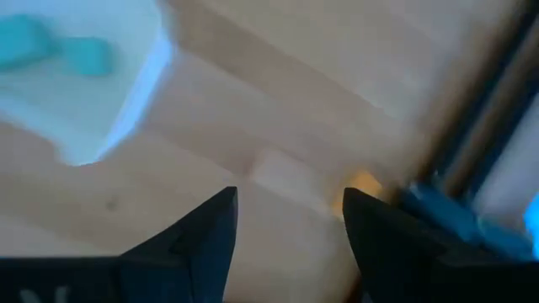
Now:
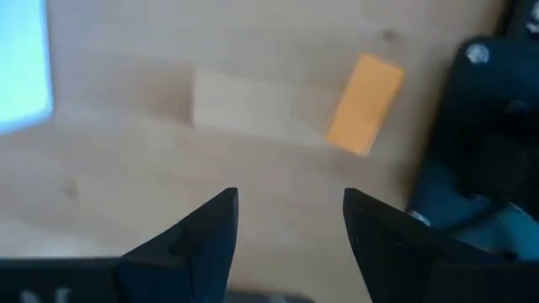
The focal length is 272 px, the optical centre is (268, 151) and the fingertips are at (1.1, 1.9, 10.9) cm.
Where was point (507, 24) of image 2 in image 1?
[426, 177]
